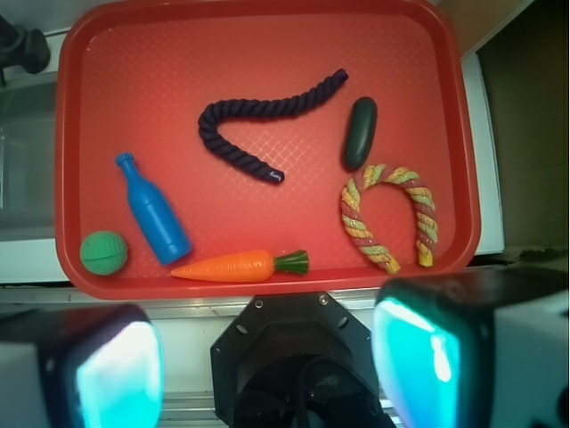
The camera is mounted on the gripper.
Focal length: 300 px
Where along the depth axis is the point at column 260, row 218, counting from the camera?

Approximately 26.9 centimetres.

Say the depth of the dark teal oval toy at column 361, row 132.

Approximately 25.4 centimetres.

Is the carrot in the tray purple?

No, the carrot is orange with a green top.

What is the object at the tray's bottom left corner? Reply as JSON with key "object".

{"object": "green ball"}

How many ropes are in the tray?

There are two ropes in the tray.

